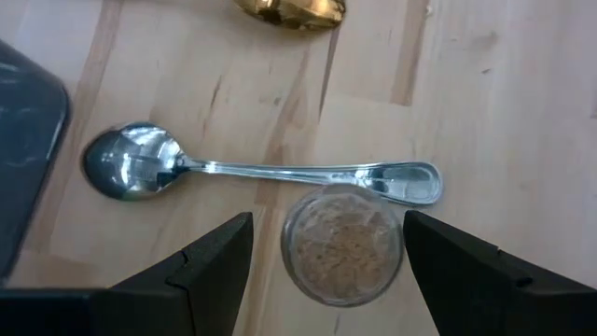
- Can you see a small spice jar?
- Yes.
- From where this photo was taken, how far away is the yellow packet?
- I can't tell, because I don't see any yellow packet.
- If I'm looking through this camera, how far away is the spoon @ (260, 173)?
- Seen from the camera, the spoon @ (260, 173) lies at a depth of 145 millimetres.
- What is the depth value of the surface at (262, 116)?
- The camera depth at the surface at (262, 116) is 154 millimetres.
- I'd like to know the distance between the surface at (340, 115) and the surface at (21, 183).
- The surface at (340, 115) and the surface at (21, 183) are 155 millimetres apart.
